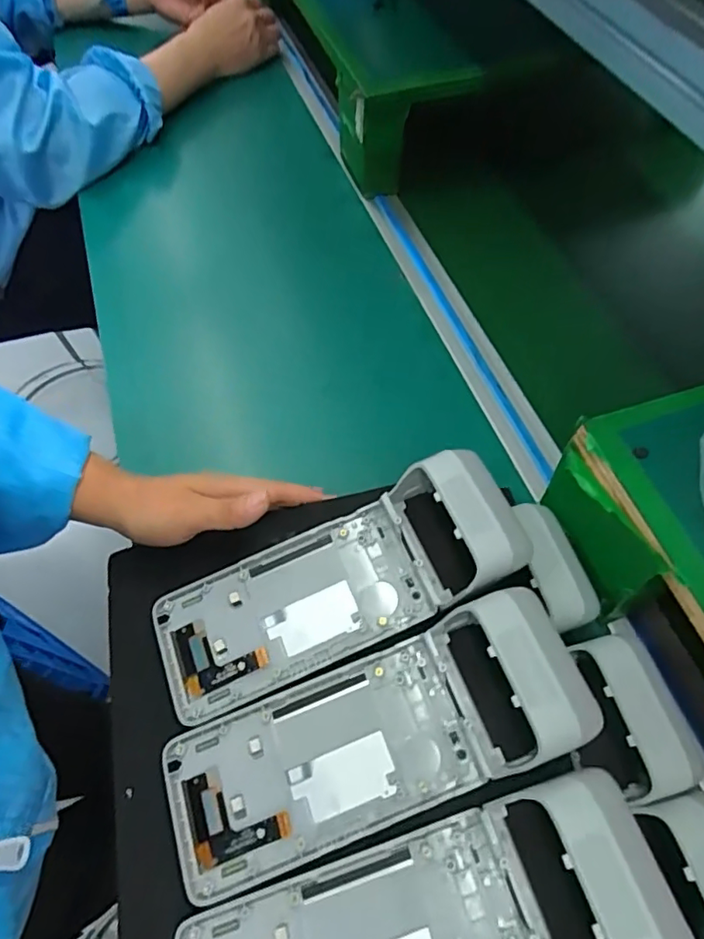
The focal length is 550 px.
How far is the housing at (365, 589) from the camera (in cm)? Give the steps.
Opposite edges: (167, 678), (506, 498)
Actual size ≈ 23.2 cm
Apparent size = √((506 - 167)² + (678 - 498)²) = 384 px
Depth = focal length × actual size / apparent size = 550 × 23.2 / 384 = 33.2 cm
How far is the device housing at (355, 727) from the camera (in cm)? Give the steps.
Opposite edges: (174, 835), (570, 656)
Actual size ≈ 23.3 cm
Apparent size = √((570 - 174)² + (835 - 656)²) = 435 px
Depth = focal length × actual size / apparent size = 550 × 23.3 / 435 = 29.5 cm
